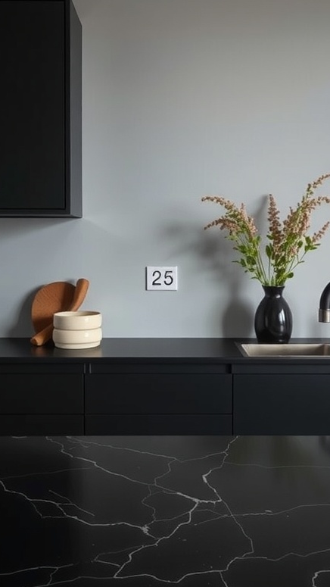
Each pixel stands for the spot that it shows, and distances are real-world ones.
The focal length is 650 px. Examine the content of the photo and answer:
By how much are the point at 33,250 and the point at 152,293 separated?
557mm

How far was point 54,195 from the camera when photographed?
254 cm

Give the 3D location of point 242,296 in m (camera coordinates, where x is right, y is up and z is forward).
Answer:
(0.34, -0.01, 2.88)

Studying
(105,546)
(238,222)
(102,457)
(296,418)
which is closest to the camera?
(105,546)

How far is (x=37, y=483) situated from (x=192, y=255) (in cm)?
197

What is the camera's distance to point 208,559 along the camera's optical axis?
0.74 metres

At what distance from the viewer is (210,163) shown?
9.41 feet

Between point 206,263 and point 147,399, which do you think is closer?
point 147,399

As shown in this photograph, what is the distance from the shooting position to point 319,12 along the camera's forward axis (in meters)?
2.84

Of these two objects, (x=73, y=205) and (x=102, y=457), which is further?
(x=73, y=205)

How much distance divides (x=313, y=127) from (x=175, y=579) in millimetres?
2474

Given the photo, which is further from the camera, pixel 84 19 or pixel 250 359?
pixel 84 19

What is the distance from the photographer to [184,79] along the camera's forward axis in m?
2.86

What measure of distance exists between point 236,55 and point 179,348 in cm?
130

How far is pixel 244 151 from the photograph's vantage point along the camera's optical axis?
9.40 ft

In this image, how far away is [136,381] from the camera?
2.32 m

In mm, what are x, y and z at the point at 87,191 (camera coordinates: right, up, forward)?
(-339, 445, 2883)

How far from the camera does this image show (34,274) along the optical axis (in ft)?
9.53

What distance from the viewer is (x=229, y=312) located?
2.89 m

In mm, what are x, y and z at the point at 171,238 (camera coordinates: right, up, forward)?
(28, 238, 2879)

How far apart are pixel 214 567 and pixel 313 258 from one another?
227 cm

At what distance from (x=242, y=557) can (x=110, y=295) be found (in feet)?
7.19

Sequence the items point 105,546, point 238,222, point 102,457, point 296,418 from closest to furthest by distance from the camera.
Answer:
point 105,546 → point 102,457 → point 296,418 → point 238,222
